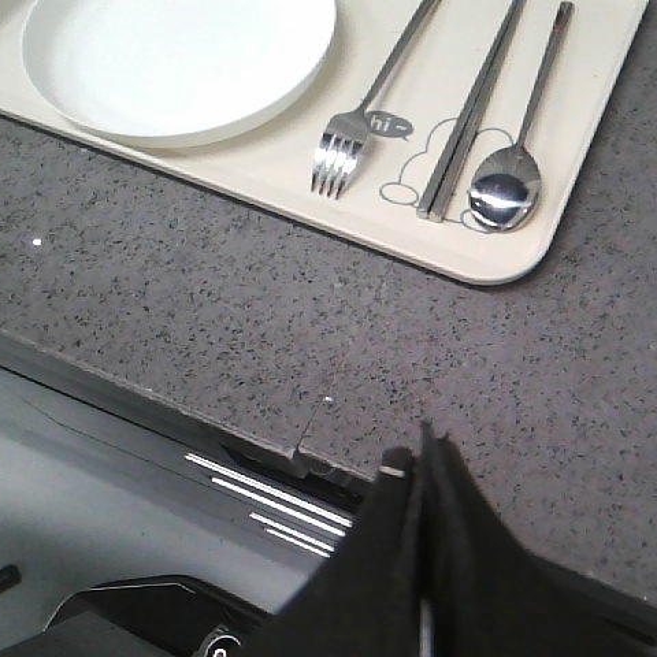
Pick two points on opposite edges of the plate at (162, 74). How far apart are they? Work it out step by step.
True size ≈ 16.8 cm
Edge pixels: (28, 73), (315, 73)
Size in pixels = 315 − 28 = 287 px
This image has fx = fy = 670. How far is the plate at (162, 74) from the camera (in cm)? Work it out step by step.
Distance from the camera = focal length × true size ÷ size in pixels = 670 × 16.8 ÷ 287 = 39.2 cm
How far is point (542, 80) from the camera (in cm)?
40.3
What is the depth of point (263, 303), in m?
0.338
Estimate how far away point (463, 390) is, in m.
0.314
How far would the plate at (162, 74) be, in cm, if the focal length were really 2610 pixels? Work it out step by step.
Distance from the camera = focal length × true size ÷ size in pixels = 2610 × 16.8 ÷ 287 = 152.8 cm
